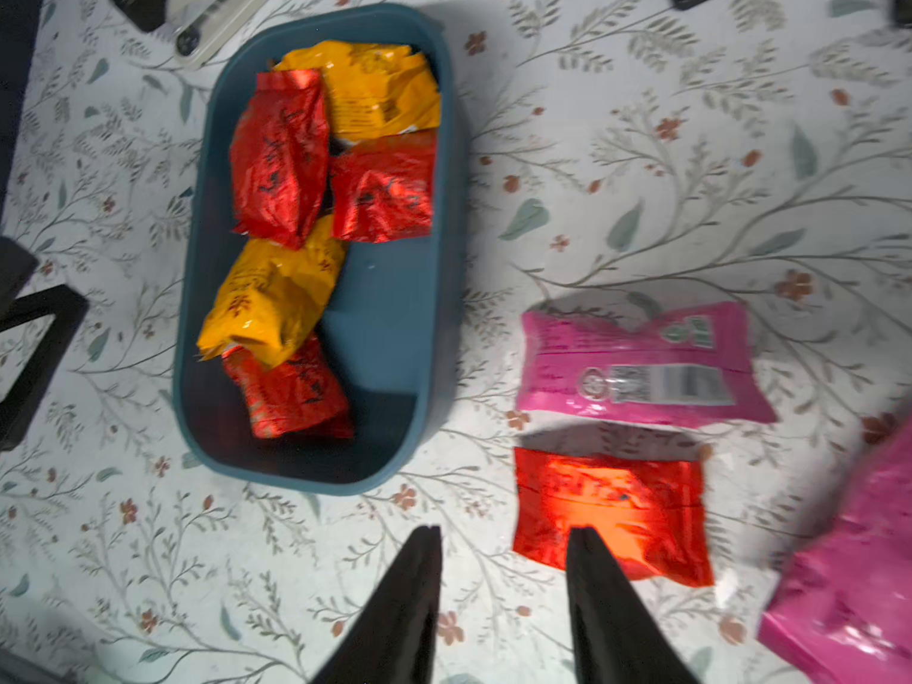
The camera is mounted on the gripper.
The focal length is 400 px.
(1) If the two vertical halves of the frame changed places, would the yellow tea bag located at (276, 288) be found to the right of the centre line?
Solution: yes
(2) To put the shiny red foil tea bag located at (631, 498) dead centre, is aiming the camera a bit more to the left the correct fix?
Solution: no
